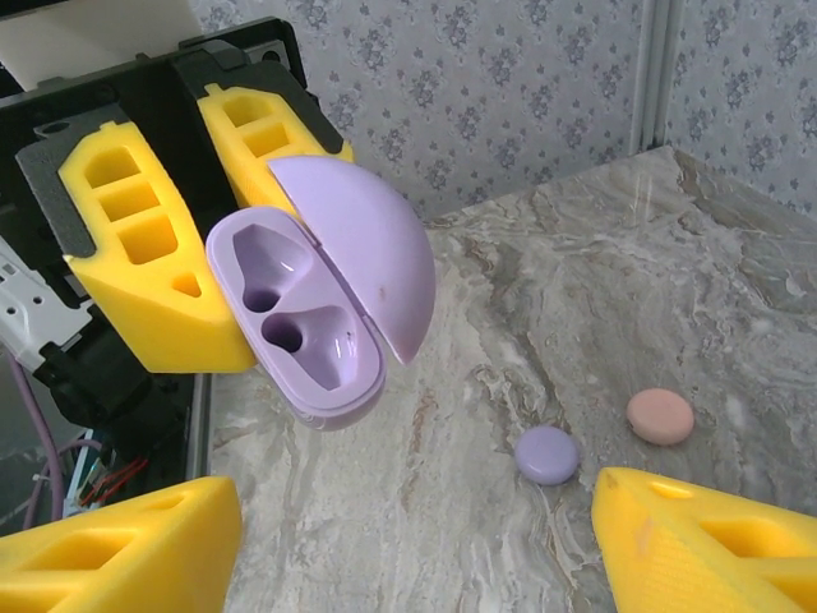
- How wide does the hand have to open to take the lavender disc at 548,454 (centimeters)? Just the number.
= 4.9
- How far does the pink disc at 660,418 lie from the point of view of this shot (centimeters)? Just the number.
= 39.7
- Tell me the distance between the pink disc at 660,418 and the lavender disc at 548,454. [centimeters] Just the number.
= 9.6
